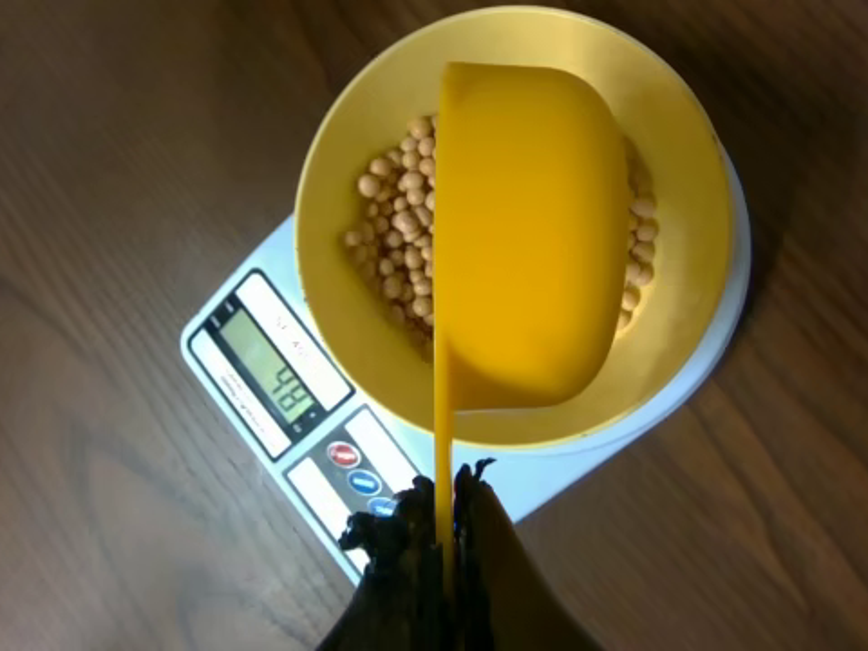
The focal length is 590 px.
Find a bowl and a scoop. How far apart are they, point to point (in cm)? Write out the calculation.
Bowl: pixel (505, 35), depth ≈ 15.8 cm
Scoop: pixel (530, 261), depth ≈ 8.6 cm
Offset across the image ≈ 6.9 cm
Depth offset = 15.8 − 8.6 = 7.2 cm
Total distance = √(offset across the image² + depth offset²) = √(6.9² + 7.2²) = 10.0 cm
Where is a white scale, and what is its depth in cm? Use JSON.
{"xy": [340, 454], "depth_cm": 24.5}
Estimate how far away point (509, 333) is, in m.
0.088
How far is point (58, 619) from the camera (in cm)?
31.4
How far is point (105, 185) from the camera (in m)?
0.284
